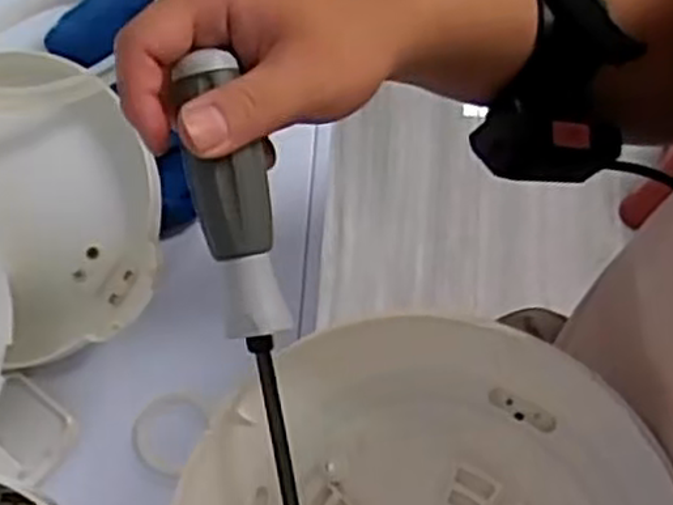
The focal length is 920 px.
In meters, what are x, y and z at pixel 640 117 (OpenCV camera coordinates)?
(0.150, -0.067, 0.475)

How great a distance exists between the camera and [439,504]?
37.0cm

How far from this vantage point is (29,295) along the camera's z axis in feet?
1.856

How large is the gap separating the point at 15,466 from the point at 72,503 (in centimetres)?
4.5

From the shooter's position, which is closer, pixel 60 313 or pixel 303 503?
pixel 303 503

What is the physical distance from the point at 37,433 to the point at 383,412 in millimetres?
284

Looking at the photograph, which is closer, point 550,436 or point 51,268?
point 550,436

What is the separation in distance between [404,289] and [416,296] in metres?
0.026

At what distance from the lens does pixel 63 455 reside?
0.573 m

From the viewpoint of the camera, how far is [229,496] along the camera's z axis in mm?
410

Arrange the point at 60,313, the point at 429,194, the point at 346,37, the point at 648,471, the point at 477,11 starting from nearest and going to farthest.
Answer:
the point at 648,471 → the point at 346,37 → the point at 477,11 → the point at 60,313 → the point at 429,194

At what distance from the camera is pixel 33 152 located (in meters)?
0.617

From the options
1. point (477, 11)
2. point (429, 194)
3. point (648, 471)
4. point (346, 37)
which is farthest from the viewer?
point (429, 194)

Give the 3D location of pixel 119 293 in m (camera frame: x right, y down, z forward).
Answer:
(-0.142, 0.027, 0.587)

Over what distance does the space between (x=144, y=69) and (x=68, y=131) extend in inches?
10.89

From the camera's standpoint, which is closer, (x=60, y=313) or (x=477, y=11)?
(x=477, y=11)

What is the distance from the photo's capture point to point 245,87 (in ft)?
1.128

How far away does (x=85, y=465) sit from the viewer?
1.921 feet

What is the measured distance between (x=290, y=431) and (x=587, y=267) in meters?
1.461

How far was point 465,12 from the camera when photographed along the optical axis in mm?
417

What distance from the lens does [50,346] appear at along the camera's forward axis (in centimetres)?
56.1

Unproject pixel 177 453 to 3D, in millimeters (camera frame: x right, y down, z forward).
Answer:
(-104, 130, 584)
